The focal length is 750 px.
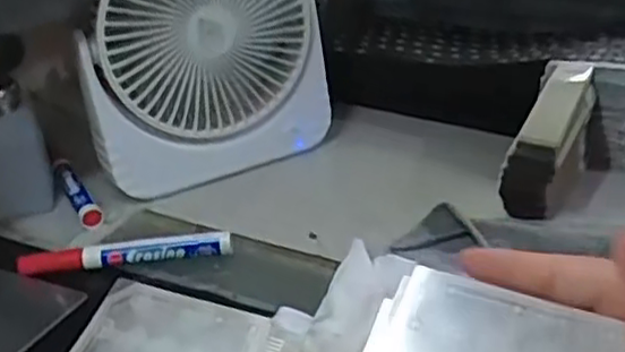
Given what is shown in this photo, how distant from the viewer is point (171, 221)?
1.933 ft

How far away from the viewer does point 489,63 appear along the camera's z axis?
2.127 ft

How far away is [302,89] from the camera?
25.39 inches

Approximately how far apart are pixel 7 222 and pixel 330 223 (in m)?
0.247

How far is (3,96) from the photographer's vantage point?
58.0 centimetres

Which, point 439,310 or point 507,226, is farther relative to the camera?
point 507,226

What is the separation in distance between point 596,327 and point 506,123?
0.420 meters

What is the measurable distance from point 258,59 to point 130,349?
12.24 inches

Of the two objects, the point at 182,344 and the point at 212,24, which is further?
the point at 212,24

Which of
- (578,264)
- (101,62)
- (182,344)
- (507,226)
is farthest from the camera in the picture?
(101,62)

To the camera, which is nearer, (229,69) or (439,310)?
(439,310)

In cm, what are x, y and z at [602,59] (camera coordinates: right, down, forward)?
(23.7, -9.5, 59.5)

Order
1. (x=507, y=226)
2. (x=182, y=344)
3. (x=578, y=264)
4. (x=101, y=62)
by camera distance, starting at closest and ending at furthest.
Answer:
(x=578, y=264), (x=182, y=344), (x=507, y=226), (x=101, y=62)

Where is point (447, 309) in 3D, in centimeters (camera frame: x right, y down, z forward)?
(5.7, 5.7, 31.9)

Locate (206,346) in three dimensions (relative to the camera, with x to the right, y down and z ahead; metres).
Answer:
(-0.048, 0.077, 0.351)

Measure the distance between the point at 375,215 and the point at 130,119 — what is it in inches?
7.99

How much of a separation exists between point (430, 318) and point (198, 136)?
1.115ft

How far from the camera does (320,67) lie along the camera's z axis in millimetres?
640

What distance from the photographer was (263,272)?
1.760 feet

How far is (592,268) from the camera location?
313 millimetres

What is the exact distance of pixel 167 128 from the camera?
601mm

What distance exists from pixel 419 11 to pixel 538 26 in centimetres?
12.8

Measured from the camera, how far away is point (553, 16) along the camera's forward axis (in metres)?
0.794
